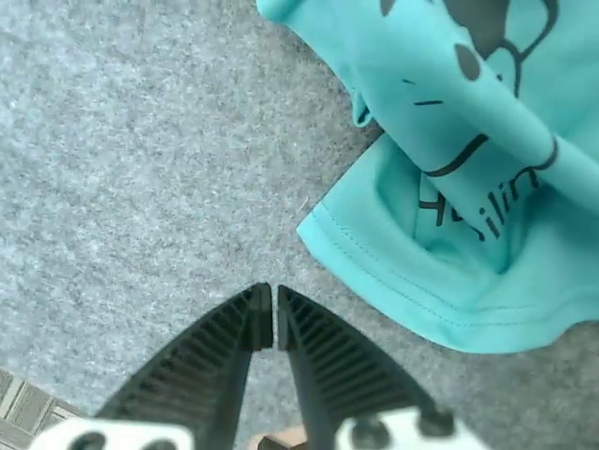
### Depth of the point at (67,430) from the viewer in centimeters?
7.2 cm.

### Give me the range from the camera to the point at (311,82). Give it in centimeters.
15.7 cm.

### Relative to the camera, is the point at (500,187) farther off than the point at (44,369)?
No.

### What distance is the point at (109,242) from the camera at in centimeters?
17.9 cm.

